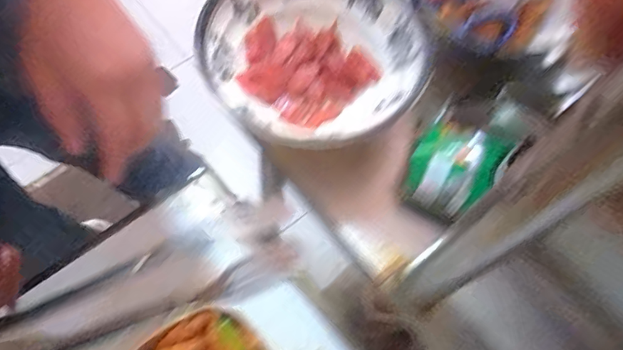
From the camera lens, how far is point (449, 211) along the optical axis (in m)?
0.438

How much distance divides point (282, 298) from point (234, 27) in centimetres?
27.4

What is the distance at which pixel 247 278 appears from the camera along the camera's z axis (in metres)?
0.499

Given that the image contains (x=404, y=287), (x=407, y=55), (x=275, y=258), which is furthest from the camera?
(x=275, y=258)

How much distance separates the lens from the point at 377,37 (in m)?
0.487

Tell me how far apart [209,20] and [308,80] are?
11.0 centimetres

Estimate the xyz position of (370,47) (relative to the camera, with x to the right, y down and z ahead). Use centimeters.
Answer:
(5.8, -12.7, 48.9)

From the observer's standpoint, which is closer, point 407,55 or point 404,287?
point 404,287

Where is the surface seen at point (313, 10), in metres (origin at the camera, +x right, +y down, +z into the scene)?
(0.001, -0.169, 0.497)

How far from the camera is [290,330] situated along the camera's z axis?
18.96 inches

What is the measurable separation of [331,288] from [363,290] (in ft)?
0.116

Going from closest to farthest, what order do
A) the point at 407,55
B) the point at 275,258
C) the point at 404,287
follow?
the point at 404,287, the point at 407,55, the point at 275,258

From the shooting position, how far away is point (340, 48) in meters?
0.491

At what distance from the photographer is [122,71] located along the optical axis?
1.054 ft

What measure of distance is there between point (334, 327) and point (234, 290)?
0.108 metres

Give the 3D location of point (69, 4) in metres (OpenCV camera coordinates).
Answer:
(-0.160, -0.113, 0.308)

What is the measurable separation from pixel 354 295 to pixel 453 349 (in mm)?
104

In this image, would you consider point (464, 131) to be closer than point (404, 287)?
No

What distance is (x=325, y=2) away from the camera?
1.625ft

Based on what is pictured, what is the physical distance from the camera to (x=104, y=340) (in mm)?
386

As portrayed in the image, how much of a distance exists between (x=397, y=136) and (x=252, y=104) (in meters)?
0.160

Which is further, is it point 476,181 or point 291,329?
point 291,329

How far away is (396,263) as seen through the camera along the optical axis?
0.419 metres
